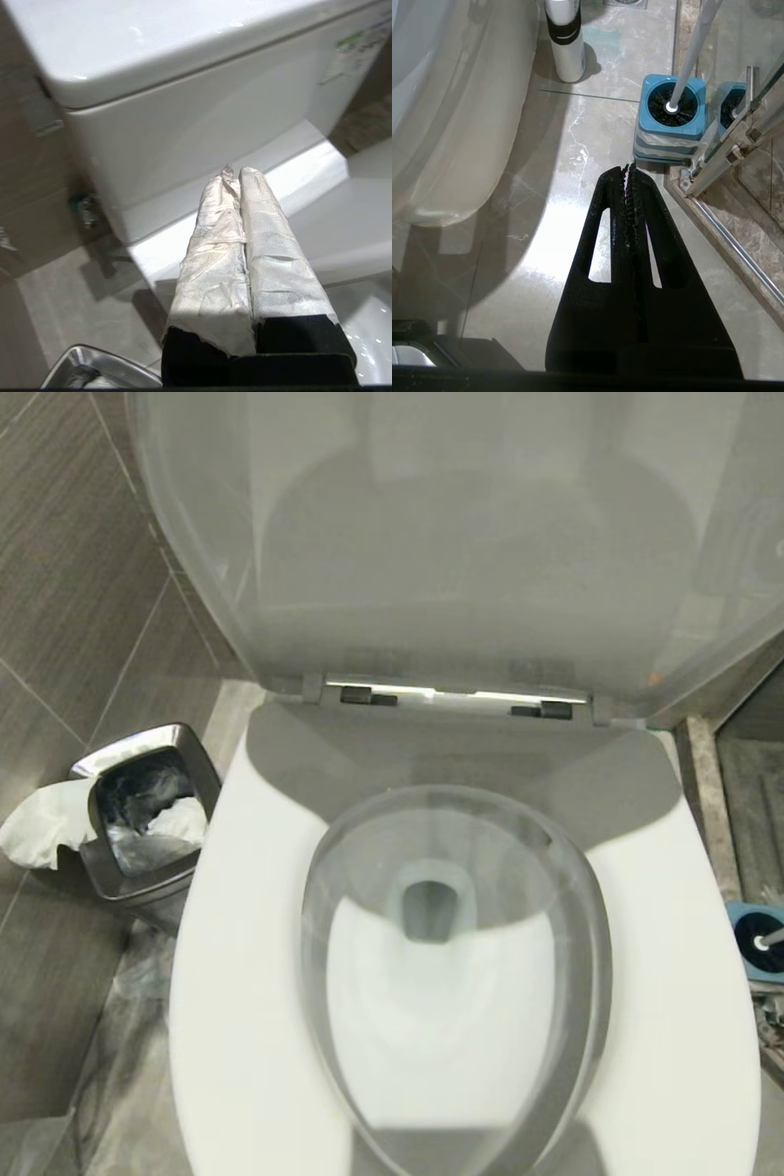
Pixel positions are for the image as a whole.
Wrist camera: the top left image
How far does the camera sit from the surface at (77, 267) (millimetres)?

998 mm, roughly.

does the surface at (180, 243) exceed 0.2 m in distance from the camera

yep

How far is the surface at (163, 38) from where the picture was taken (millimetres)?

The depth is 296 mm.

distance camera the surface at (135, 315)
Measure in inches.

That's 36 in.

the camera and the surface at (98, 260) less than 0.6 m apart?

nope

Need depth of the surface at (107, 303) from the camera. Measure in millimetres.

Somewhere near 944 mm.

